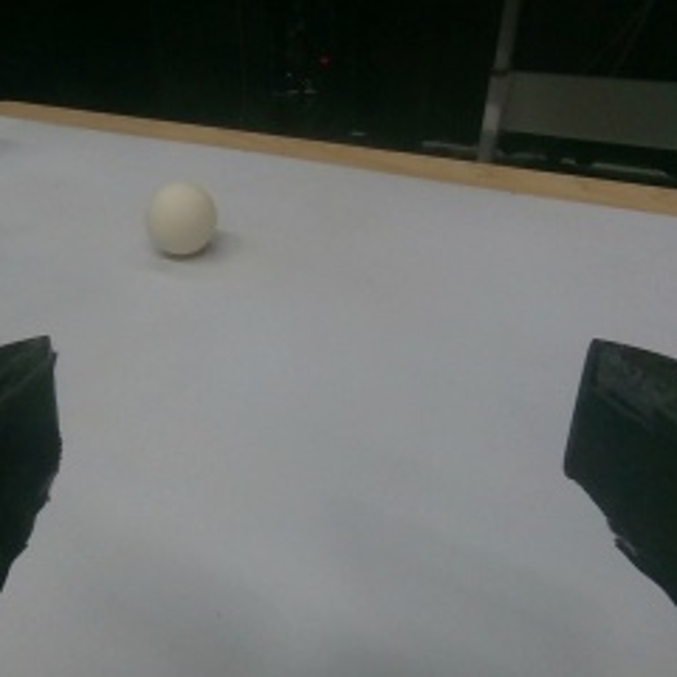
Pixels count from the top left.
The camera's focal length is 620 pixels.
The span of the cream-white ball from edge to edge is 3.6 cm.
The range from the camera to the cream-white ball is 32.0 cm.
